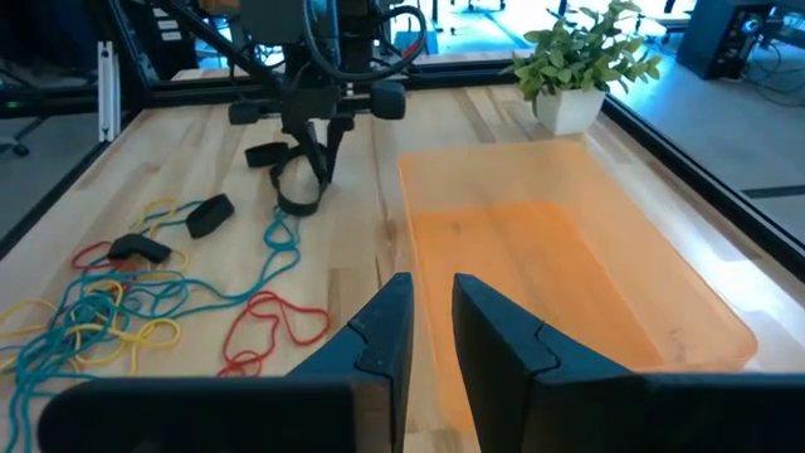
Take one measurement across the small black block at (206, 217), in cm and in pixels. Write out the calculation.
True span ≈ 5.0 cm
Edge pixels: (189, 231), (229, 201)
Apparent span = sqrt((229 - 189)^2 + (231 - 201)^2) = 50 px
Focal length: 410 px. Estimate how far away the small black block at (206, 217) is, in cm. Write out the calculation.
Distance = focal length * true span / apparent span = 410 * 5.0 / 50 = 41.0 cm
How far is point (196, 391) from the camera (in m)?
0.03
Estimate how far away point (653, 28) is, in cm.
356.0
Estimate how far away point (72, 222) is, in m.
0.44
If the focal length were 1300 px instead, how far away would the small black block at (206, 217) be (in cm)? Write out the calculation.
Distance = focal length * true span / apparent span = 1300 * 5.0 / 50 = 130.0 cm
